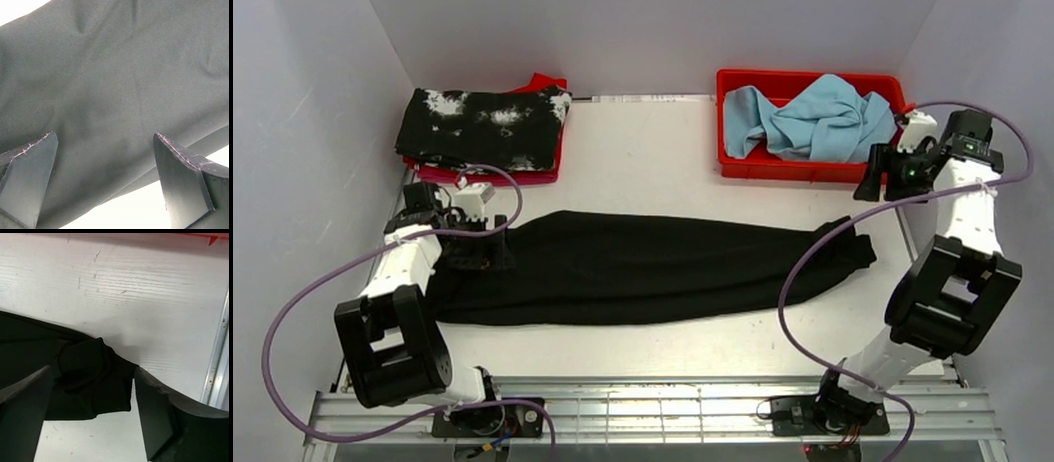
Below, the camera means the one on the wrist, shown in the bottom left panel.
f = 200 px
Query: Tell me the distance from the viewpoint to the spot at <3, 234>. In mm, please. No need to be exact.
Result: 272 millimetres
Query: Which is the far one, the spot at <102, 347> or the spot at <169, 419>?
Result: the spot at <102, 347>
Query: If you measured from the camera, would the spot at <159, 422> or the spot at <57, 246> be closer?
Result: the spot at <159, 422>
Query: What depth would a depth sensor at the camera report for the metal rail seen at <228, 326>, in mm? No need to be exact.
Result: 262 millimetres
